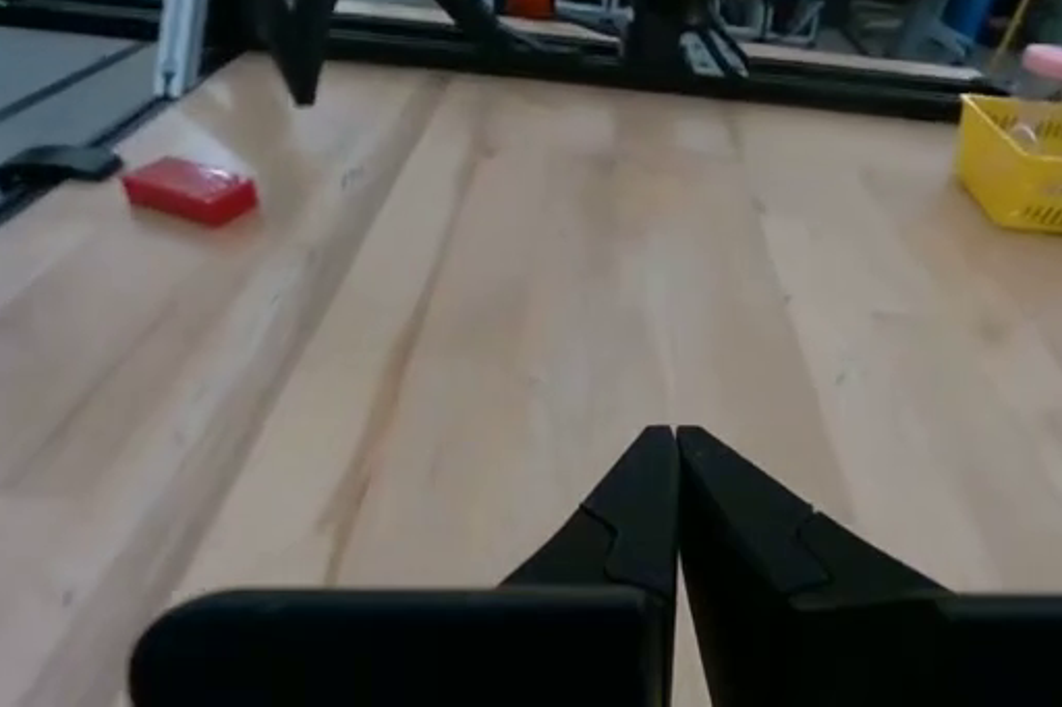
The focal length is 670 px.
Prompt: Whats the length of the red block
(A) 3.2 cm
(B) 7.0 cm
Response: B

